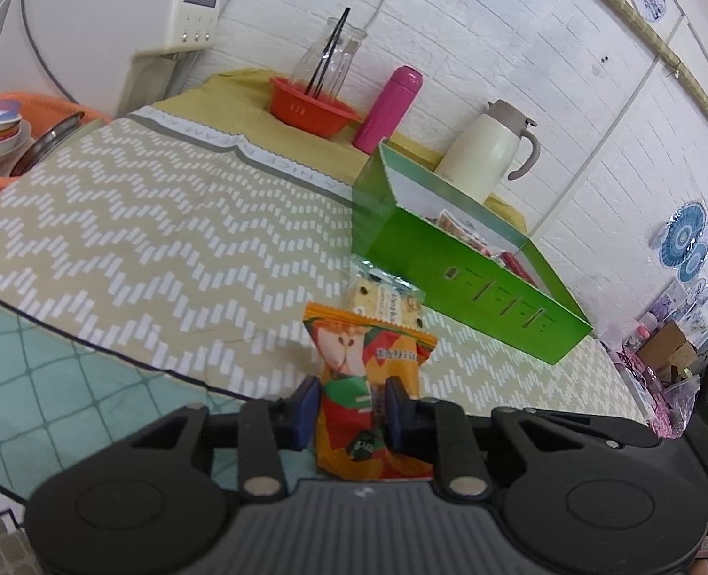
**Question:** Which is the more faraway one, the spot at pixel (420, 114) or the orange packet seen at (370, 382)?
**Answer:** The spot at pixel (420, 114)

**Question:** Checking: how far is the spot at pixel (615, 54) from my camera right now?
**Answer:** ~559 mm

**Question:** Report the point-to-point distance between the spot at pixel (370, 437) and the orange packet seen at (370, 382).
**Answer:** ~24 mm

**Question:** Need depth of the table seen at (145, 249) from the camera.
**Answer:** ~186 mm

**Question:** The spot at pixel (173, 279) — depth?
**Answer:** ~182 mm

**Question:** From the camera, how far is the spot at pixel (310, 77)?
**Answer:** ~530 mm

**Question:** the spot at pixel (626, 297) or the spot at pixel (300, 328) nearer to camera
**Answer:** The spot at pixel (300, 328)

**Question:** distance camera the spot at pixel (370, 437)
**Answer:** ~133 mm

